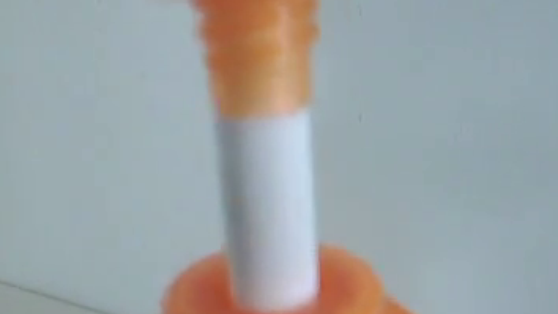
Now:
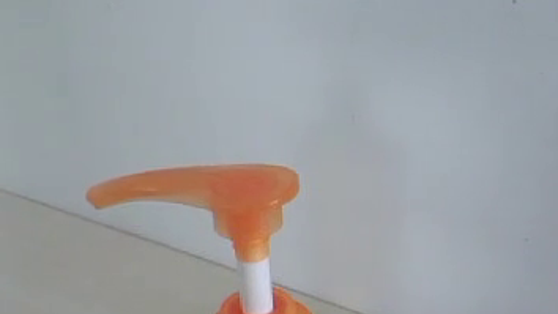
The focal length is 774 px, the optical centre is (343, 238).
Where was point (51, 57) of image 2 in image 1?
out of view
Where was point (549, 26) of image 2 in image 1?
out of view
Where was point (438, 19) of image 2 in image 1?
out of view
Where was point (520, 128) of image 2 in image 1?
out of view
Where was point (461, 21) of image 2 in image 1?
out of view
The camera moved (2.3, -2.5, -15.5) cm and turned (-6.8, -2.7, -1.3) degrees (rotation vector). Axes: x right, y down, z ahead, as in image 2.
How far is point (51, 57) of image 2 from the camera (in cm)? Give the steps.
In image 1: out of view, so can't triangulate
Depth ≈ 72.6 cm
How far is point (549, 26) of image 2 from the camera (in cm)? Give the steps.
In image 1: out of view, so can't triangulate
Depth ≈ 45.3 cm
